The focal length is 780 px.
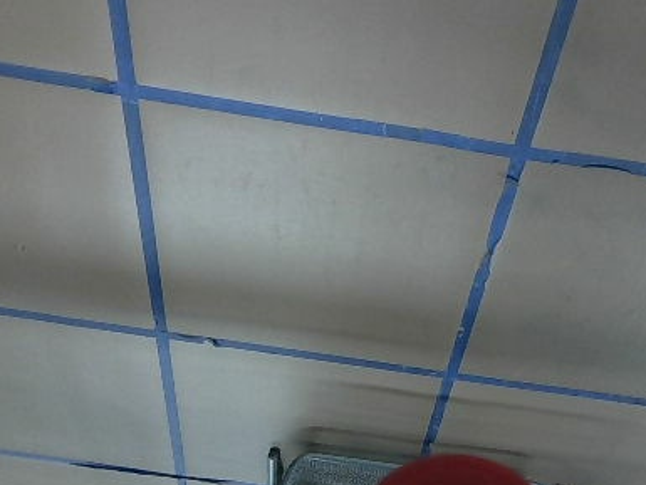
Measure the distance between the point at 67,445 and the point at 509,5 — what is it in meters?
0.622

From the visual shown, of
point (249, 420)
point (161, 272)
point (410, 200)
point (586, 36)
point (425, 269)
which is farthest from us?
point (249, 420)

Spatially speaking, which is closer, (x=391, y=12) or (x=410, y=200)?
(x=391, y=12)

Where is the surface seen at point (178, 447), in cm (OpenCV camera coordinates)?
(-14.1, 20.1, 77.6)

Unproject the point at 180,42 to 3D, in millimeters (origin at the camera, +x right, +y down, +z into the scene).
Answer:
(-80, -113, 451)

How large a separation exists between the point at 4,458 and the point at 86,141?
47.0 centimetres

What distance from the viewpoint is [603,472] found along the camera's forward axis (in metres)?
0.713

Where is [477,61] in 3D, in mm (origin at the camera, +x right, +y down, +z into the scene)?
(86, -101, 430)

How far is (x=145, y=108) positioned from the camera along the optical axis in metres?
0.487

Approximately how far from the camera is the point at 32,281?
62.0cm

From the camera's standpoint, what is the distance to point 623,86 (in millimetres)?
427

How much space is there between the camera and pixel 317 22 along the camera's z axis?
1.407 ft

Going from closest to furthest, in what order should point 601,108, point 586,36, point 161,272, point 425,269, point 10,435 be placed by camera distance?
point 586,36, point 601,108, point 425,269, point 161,272, point 10,435

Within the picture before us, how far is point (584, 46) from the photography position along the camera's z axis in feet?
1.356

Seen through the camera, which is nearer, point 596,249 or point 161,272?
point 596,249

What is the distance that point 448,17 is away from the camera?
0.414 m

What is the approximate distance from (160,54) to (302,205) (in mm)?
133

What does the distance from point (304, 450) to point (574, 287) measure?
0.332 metres

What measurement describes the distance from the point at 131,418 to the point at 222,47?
424 millimetres

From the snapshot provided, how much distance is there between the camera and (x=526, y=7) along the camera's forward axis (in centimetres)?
40.3

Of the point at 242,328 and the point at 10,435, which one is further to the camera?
the point at 10,435

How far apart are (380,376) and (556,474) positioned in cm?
21.9

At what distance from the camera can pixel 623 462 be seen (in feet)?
2.287
